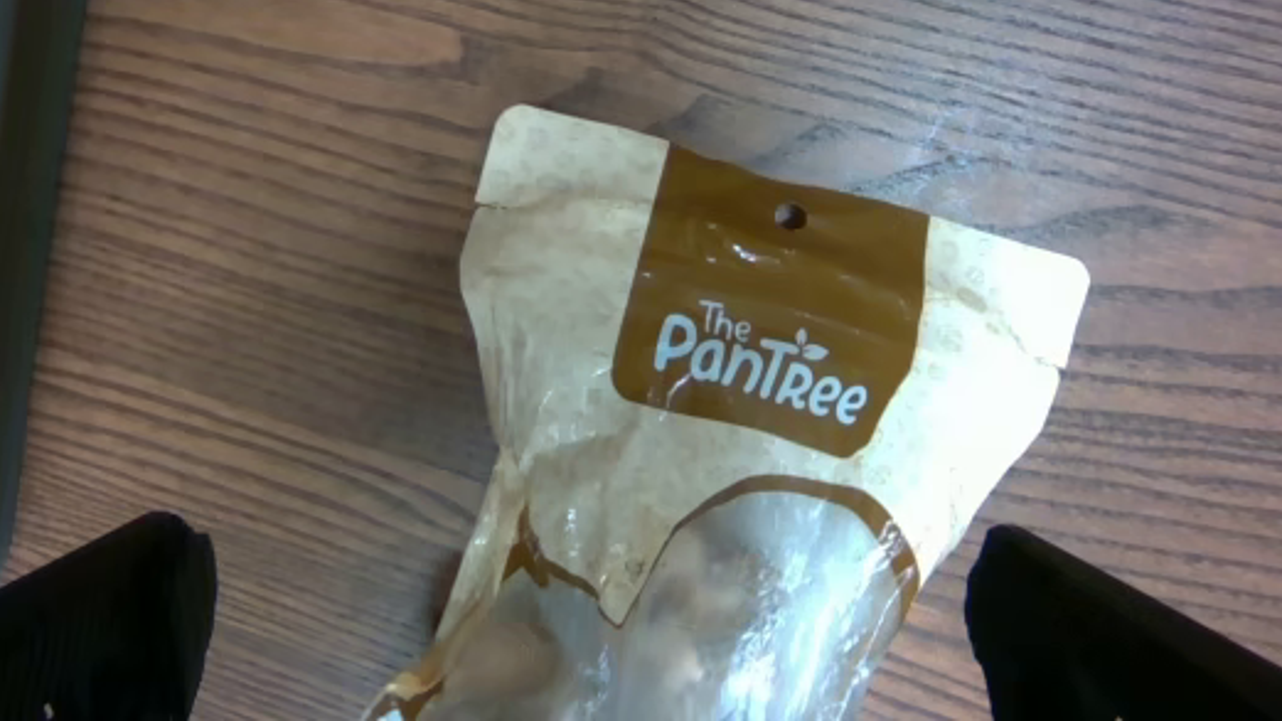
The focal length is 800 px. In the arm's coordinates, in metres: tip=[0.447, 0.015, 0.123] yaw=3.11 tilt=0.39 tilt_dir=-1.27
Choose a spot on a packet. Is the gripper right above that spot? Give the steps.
Packet: pixel (771, 348)
Where the gripper would land: (627, 395)
Error right in the picture ≈ 0.033 m
Error up in the picture ≈ 0.011 m
Picture right, in the arm's axes = (cos(yaw), sin(yaw)) = (cos(3.11), sin(3.11)) = (-1.000, 0.032)
Picture up, in the arm's axes = (-sin(yaw), cos(yaw)) = (-0.032, -1.000)
Move = error right × picture right + error up × picture up = 0.033 × (-1.000, 0.032) + 0.011 × (-0.032, -1.000) = (-0.033, -0.010) m
Goal = tip + move = (0.447, 0.015) + (-0.033, -0.010) = (0.414, 0.005) m
Distance to move = √((-0.033)² + (-0.010)²) = 0.034 m
Lined up (within 0.02 m)? 0.034 ≥ 0.02, so no
